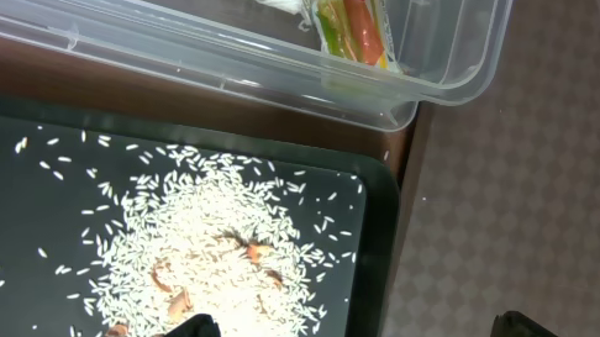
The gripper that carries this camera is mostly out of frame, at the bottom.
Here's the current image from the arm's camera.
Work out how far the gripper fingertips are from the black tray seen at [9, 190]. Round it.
I estimate 23 cm.
